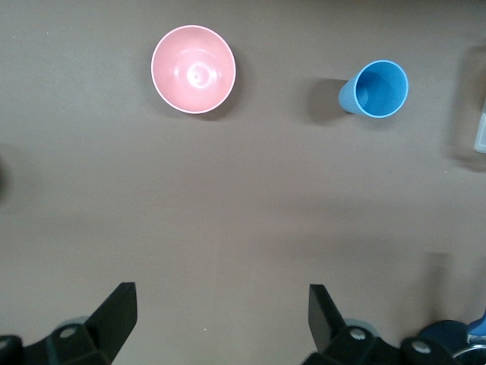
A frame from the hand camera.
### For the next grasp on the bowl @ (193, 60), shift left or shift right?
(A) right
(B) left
B

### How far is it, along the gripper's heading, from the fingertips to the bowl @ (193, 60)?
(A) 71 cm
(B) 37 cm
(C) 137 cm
B

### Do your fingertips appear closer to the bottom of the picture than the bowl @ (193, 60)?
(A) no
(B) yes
B

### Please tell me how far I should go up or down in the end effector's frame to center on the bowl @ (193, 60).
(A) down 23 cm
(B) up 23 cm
B

